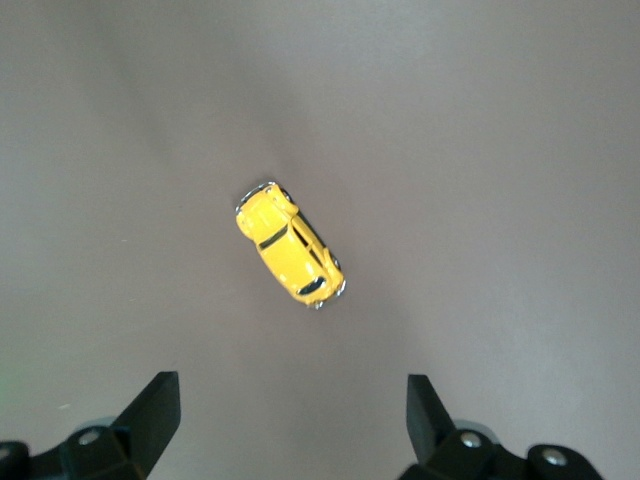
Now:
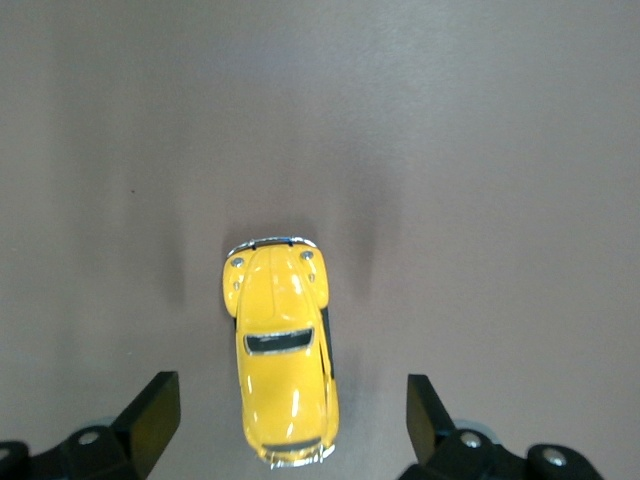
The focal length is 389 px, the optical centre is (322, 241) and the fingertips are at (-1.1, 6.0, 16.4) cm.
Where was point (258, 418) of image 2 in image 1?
[286, 278]
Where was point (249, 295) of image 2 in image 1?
[252, 224]
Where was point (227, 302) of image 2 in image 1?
[245, 233]
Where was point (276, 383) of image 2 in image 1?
[282, 257]
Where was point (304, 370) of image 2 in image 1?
[290, 244]
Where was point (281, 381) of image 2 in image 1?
[284, 255]
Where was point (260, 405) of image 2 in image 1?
[282, 272]
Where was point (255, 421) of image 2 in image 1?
[284, 281]
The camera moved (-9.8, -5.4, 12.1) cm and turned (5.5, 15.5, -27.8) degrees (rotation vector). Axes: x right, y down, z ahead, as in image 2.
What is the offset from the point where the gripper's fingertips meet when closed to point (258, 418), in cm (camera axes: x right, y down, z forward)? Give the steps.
Same point in image 1: (286, 278)
Lens distortion: small
Without the rotation = (286, 278) rotated by (-5.5, -15.5, 27.8) degrees = (153, 269)
Disparity in y = 269 − 418 = -149 px
Pixels from centre = 269 − 241 = 28 px
Depth = (focal length × move down − pixels from centre × move ahead) / disparity = (389 × (-5.4) − 28 × 12.1) / (-149) = (-2100.6 − 338.8) / (-149) = -2439.4 / (-149) = 16.4 cm
Right of the camera = (x − centre x) × depth / focal length = (258 − 322) × 16.4 / 389 = -2.7 cm
Down from the camera = (y − centre y) × depth / focal length = (418 − 241) × 16.4 / 389 = 7.5 cm
Offset = (right, down, depth) − fingertips = (-2.7, 7.5, 16.4) − (-1.1, 6.0, 16.4) = (-1.6, 1.5, 0.0) cm
Between the fingers? maybe
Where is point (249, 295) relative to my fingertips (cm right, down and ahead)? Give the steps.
Same point in image 1: (252, 224)
Lens distortion: small
Without the rotation = (252, 224) rotated by (-5.5, -15.5, 27.8) degrees = (148, 200)
Disparity in x = 148 − 249 = -101 px
Pixels from centre = 148 − 322 = -174 px
Depth = (focal length × move right − pixels from centre × move ahead) / disparity = (389 × (-9.8) − (-174) × 12.1) / (-101) = (-3812.2 − (-2105.4)) / (-101) = -1706.8 / (-101) = 16.9 cm
Right of the camera = (x − centre x) × depth / focal length = (249 − 322) × 16.9 / 389 = -3.2 cm
Down from the camera = (y − centre y) × depth / focal length = (295 − 241) × 16.9 / 389 = 2.3 cm
Offset = (right, down, depth) − fingertips = (-3.2, 2.3, 16.9) − (-1.1, 6.0, 16.4) = (-2.1, -3.7, 0.5) cm
Between the fingers? no
